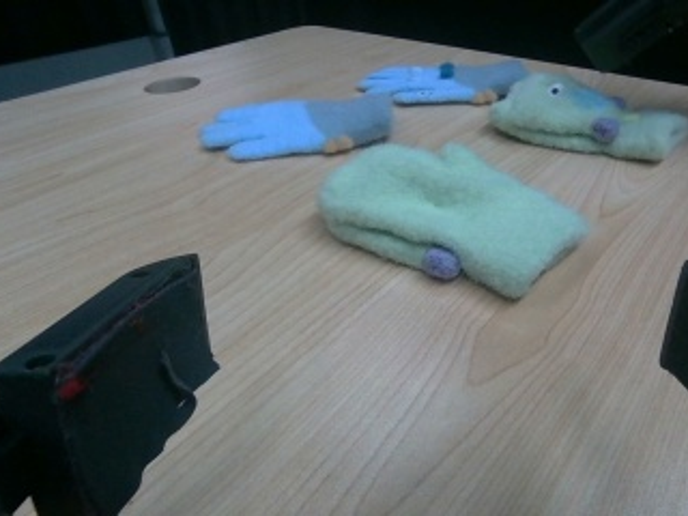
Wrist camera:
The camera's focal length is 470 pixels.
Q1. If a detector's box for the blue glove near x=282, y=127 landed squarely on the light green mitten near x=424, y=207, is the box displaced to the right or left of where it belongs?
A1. Right

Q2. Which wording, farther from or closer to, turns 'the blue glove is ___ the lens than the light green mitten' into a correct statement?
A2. Farther from

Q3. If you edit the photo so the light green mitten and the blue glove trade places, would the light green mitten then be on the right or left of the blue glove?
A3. Left

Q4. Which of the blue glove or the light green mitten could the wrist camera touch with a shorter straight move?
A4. The light green mitten

